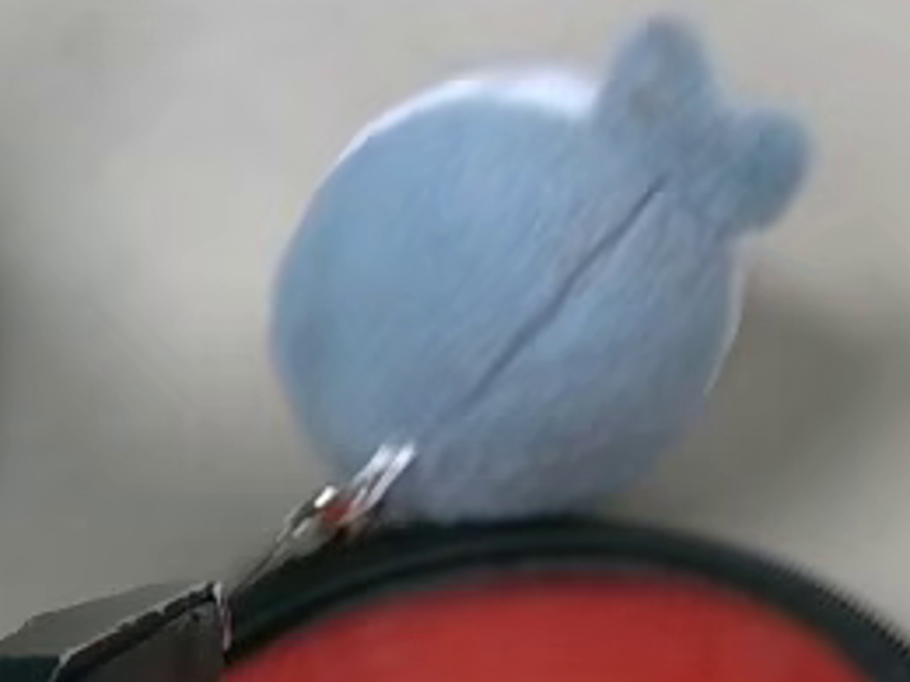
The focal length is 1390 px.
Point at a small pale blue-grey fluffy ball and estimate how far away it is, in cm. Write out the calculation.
Location: (509, 278)
Edges: (401, 512), (645, 24)
Size in the image = √((645 - 401)² + (512 - 24)²) = 546 px
True size ≈ 8.6 cm
Depth = focal length · true size / size in the image = 1390 · 8.6 / 546 = 21.9 cm
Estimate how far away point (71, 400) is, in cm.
26.3
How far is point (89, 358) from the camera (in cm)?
26.8
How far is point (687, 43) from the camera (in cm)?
21.0
